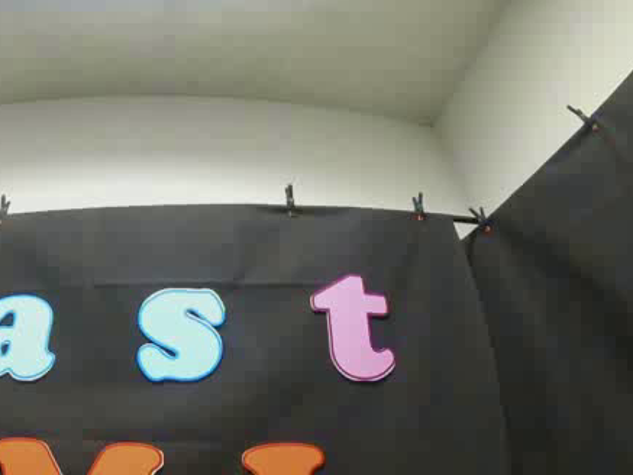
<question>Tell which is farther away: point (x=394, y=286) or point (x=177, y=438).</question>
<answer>point (x=394, y=286)</answer>
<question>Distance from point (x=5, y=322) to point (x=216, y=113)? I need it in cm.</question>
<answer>roughly 168.6 centimeters</answer>
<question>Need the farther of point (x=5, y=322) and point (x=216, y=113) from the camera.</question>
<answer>point (x=216, y=113)</answer>
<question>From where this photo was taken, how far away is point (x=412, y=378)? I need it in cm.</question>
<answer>roughly 87.6 centimeters</answer>
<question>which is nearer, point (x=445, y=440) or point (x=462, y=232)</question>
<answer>point (x=445, y=440)</answer>
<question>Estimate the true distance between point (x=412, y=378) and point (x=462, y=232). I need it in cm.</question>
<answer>roughly 52.7 centimeters</answer>
